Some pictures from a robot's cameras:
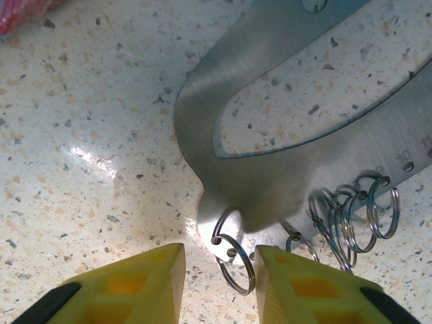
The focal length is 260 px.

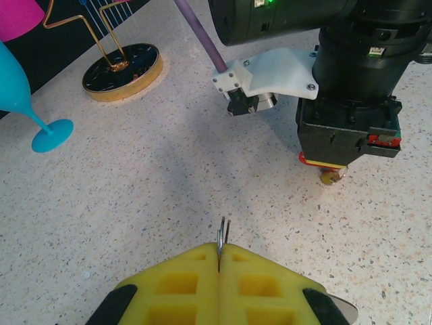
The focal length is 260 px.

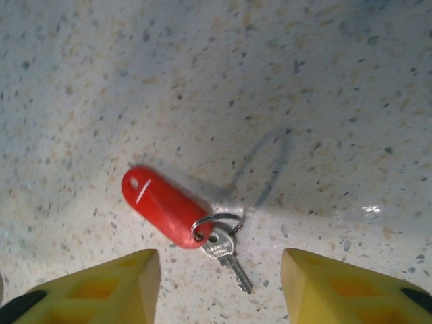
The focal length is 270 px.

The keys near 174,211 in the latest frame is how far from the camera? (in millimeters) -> About 119 millimeters.
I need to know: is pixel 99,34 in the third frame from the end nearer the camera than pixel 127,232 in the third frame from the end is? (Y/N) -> Y.
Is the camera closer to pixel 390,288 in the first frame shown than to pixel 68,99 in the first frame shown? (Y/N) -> N.
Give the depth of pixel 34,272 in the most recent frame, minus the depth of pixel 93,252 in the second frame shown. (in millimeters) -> -125 millimeters.
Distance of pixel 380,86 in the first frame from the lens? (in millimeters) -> About 90 millimeters.
